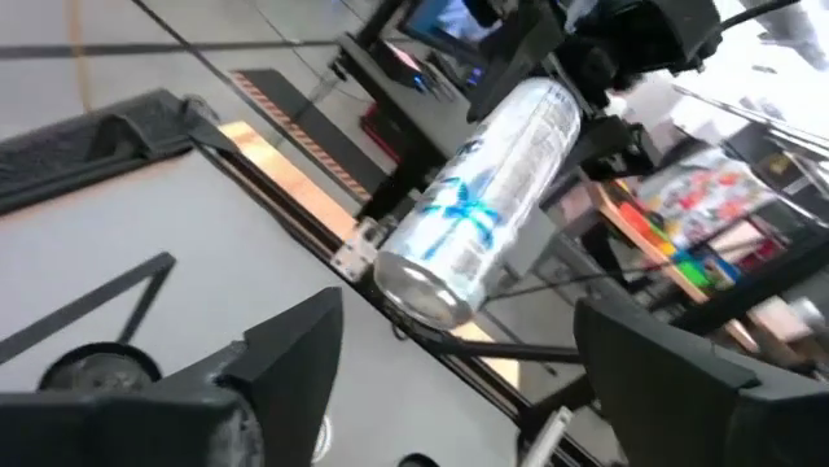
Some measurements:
gap between jaw tips and the slim blue aluminium can?
Answer:
6.8 centimetres
